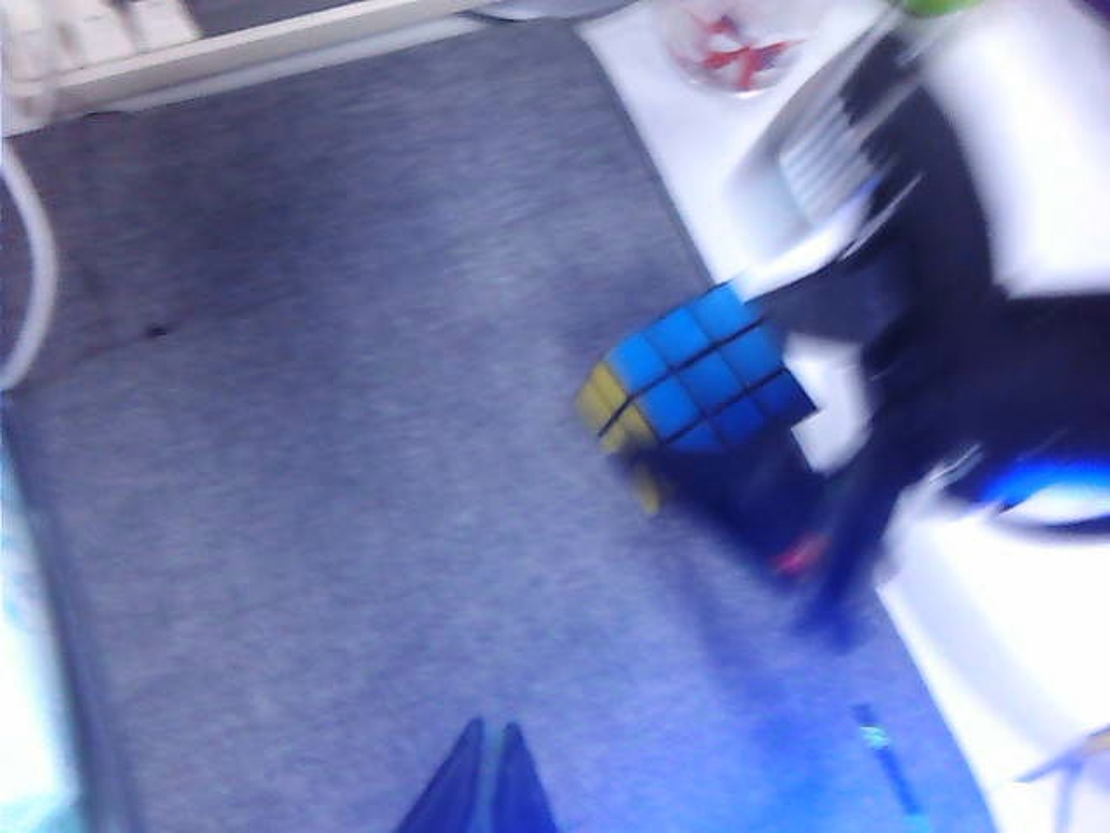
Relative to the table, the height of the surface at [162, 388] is 0 mm.
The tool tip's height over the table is 198 mm.
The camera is 300 mm above the table.
